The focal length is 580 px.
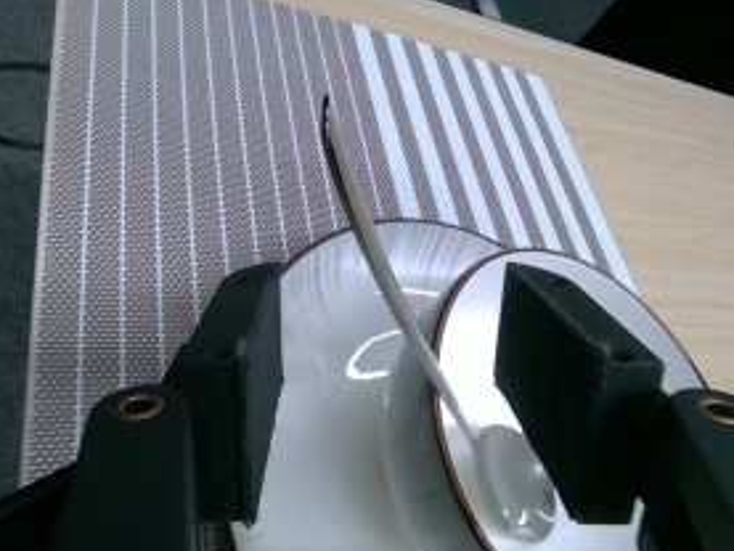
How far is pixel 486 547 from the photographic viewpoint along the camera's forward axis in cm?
13.2

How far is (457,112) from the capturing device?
0.345 metres

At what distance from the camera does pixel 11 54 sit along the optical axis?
100.4cm

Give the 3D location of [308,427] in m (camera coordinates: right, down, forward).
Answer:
(-0.021, 0.053, 0.199)

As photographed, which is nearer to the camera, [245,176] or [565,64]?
[245,176]

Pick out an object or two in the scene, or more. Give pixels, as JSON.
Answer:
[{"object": "spoon", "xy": [380, 258]}]

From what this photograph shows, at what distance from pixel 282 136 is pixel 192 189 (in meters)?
0.058

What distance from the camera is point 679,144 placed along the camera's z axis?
0.463 meters

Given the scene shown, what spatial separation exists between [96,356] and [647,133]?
0.422 m

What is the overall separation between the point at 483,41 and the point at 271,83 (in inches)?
7.38

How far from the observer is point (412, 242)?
23.2cm

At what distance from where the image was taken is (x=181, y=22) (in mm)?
278

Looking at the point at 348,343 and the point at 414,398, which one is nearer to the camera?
the point at 414,398

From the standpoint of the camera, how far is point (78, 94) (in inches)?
9.12

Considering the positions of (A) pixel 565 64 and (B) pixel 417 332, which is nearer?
(B) pixel 417 332

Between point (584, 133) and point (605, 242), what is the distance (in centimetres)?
9.5

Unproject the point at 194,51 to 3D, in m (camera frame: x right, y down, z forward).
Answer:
(-0.083, -0.108, 0.273)

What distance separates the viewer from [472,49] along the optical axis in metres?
0.392
